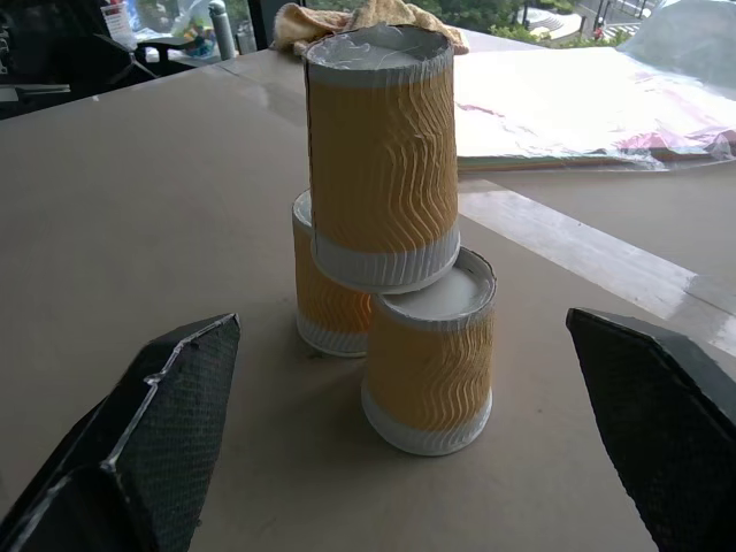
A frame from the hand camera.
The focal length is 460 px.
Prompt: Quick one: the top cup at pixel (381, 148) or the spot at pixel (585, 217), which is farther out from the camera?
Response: the spot at pixel (585, 217)

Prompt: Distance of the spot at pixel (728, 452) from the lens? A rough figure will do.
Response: around 6cm

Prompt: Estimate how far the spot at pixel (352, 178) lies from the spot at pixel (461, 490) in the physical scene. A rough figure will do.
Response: around 15cm

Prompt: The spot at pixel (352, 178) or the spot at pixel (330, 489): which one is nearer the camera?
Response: the spot at pixel (352, 178)

